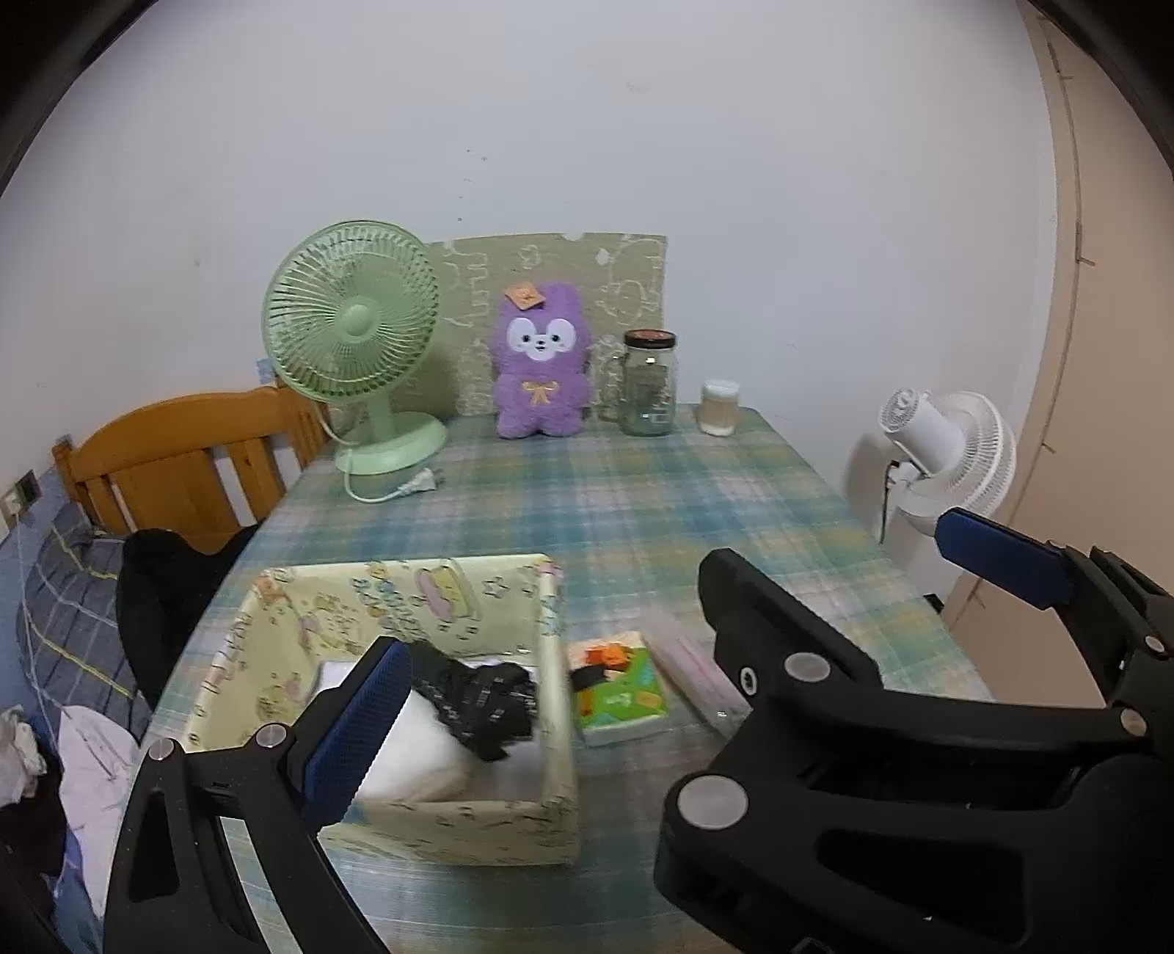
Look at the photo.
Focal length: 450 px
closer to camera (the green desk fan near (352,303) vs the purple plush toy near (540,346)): the green desk fan
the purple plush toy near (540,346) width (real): 12 centimetres
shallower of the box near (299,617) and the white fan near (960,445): the box
